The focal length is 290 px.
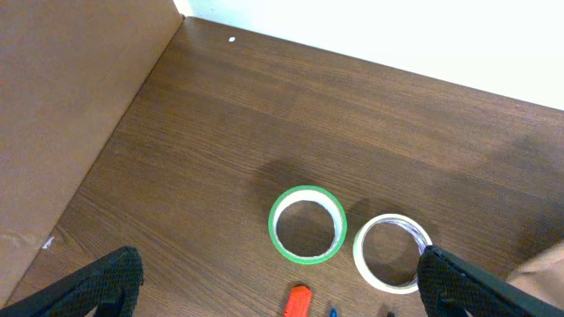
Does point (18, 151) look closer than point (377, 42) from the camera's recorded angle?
Yes

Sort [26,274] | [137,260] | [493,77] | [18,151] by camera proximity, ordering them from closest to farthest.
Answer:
[137,260] < [18,151] < [26,274] < [493,77]

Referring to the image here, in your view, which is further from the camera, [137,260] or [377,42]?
[377,42]

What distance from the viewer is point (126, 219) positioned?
15.39 inches

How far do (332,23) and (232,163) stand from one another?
0.853 feet

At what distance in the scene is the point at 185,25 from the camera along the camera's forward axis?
0.52m

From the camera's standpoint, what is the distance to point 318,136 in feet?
1.39

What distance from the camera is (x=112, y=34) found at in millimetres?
394

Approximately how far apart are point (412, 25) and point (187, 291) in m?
0.46

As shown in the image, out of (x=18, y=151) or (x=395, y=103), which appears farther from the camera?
(x=395, y=103)

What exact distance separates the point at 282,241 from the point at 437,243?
0.649 feet

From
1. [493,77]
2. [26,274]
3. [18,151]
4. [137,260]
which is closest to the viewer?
[137,260]

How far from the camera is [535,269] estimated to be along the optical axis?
0.35 m

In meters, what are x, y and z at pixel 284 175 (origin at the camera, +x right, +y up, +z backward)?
(0.002, -0.023, -0.405)

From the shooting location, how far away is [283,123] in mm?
435

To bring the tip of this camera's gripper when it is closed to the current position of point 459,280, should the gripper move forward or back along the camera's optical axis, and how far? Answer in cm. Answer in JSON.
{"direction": "back", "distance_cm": 2.1}

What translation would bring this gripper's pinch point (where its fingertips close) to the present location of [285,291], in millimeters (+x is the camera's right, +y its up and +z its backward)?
(4, -128, -254)

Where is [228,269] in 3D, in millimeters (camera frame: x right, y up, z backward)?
(-69, -139, -362)

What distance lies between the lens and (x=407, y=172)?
1.308 ft

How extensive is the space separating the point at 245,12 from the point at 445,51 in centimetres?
31.6

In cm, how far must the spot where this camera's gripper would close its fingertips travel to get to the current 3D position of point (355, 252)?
27.9

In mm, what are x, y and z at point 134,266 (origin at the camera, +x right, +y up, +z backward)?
(-48, -35, -92)

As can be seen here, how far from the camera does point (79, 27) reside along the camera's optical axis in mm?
348

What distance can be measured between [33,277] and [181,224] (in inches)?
7.84

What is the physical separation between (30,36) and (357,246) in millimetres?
428

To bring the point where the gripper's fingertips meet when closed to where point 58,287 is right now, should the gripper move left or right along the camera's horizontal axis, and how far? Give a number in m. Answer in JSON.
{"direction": "left", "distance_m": 0.051}

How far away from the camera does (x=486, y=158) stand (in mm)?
401
